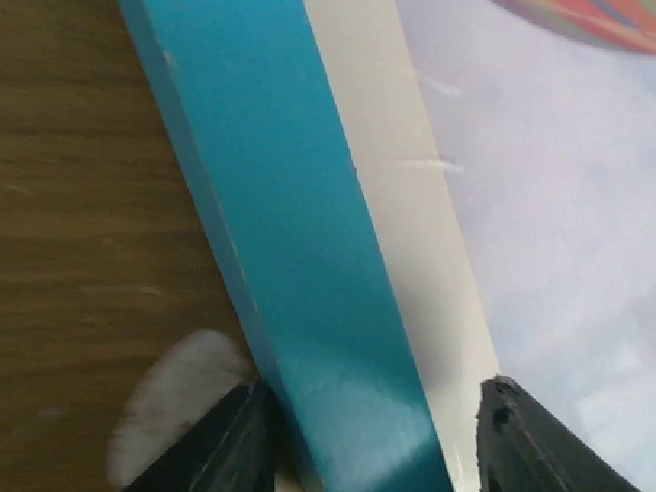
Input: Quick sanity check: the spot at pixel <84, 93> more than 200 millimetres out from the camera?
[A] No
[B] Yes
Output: A
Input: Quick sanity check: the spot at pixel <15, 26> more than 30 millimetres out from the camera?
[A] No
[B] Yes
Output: B
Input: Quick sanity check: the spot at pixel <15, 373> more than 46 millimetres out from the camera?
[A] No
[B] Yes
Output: B
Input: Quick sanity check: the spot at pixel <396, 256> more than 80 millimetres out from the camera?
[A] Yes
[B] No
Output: A
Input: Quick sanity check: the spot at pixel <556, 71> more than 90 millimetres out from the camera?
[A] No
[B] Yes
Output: B
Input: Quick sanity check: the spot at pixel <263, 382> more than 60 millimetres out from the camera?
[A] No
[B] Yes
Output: B
